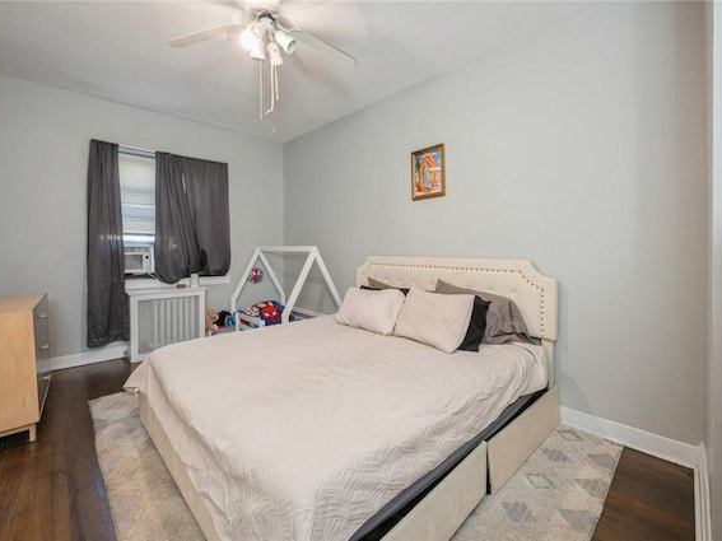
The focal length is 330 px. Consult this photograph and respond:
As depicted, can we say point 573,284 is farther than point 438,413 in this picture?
Yes

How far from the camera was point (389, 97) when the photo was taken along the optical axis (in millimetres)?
3138

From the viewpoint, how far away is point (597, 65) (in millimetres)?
1994

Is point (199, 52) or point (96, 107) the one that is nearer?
point (199, 52)

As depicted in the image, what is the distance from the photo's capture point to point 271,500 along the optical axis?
2.95 ft

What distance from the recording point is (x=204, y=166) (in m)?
3.79

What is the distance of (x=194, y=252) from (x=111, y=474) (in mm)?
2513

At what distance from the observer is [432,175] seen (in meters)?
2.80

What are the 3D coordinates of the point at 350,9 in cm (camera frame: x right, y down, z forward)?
(-6, -156, 197)

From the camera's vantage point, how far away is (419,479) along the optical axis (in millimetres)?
1208

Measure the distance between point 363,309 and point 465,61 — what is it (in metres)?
2.06

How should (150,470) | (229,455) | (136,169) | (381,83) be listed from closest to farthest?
(229,455) → (150,470) → (381,83) → (136,169)

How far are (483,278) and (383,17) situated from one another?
72.1 inches

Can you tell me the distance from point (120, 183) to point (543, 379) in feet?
13.3

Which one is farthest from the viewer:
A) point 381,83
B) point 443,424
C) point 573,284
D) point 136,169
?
point 136,169

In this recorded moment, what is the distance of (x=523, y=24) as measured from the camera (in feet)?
7.03

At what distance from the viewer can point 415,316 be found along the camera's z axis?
7.37ft

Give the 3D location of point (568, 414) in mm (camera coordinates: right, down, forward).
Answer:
(1349, 938, 2183)

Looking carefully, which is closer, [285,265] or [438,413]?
[438,413]

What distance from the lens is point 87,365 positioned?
3163 mm

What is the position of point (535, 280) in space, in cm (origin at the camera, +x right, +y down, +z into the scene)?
(114, 7, 220)

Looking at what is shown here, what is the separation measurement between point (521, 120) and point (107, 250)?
3785 mm

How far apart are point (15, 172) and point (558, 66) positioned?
4.32 m
